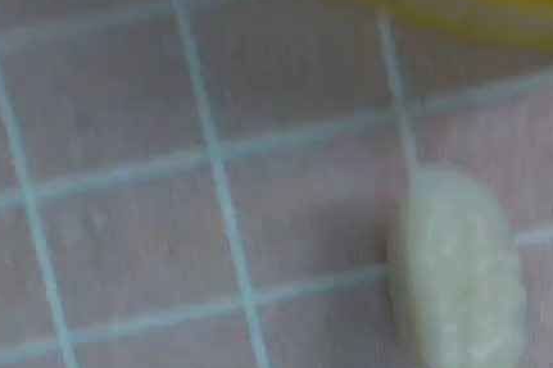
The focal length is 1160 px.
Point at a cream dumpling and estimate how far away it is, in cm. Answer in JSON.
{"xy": [458, 280], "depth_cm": 29.0}
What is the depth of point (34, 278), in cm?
29.4
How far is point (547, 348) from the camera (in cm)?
30.0
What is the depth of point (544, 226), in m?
0.297
